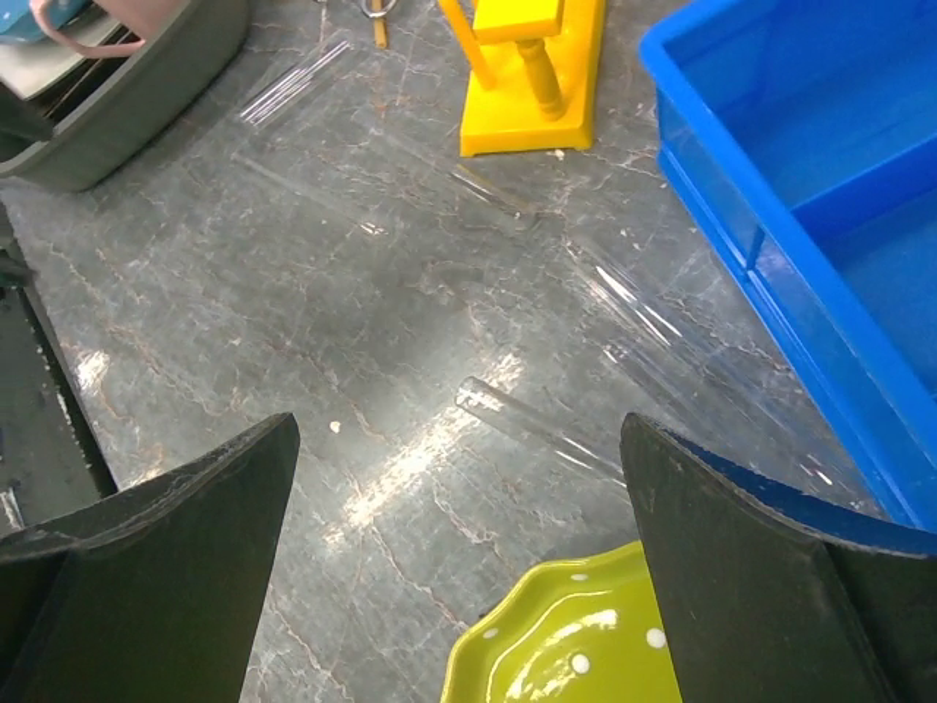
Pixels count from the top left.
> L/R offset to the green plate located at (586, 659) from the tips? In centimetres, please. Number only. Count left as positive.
-5.4
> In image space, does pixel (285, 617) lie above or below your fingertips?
below
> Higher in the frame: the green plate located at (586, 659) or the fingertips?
the fingertips
